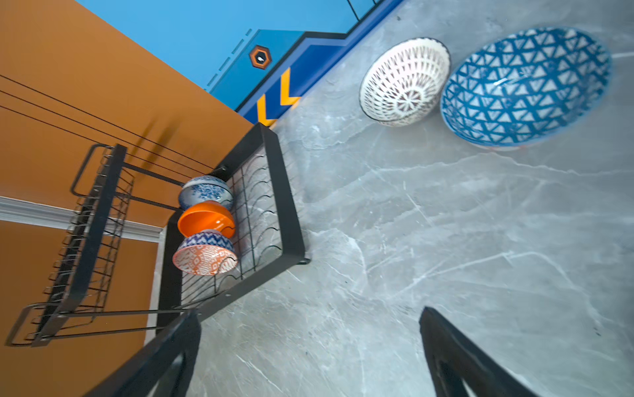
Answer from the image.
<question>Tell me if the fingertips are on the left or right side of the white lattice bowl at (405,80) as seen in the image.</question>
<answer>left</answer>
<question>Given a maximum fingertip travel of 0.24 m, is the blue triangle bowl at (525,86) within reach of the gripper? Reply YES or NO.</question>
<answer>NO</answer>
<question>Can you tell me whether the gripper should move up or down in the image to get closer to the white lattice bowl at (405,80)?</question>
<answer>up</answer>
